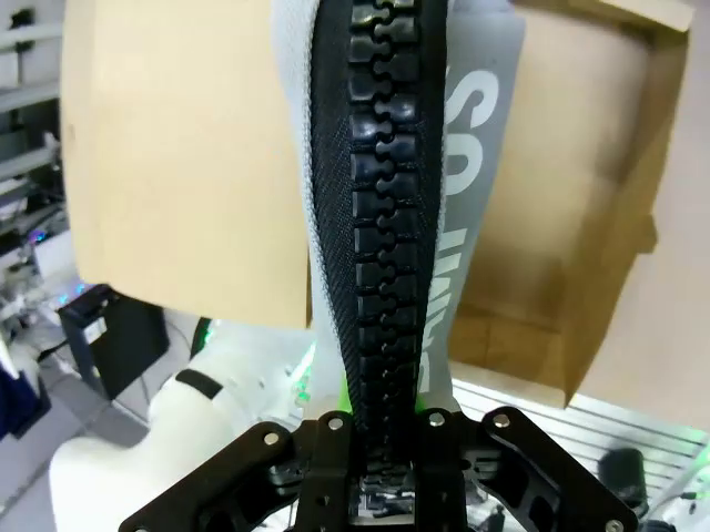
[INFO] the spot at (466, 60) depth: 7.8 cm
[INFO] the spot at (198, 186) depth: 23.6 cm
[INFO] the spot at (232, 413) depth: 41.9 cm
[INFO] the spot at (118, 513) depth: 27.3 cm
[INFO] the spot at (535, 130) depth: 23.6 cm
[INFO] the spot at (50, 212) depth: 171.9 cm
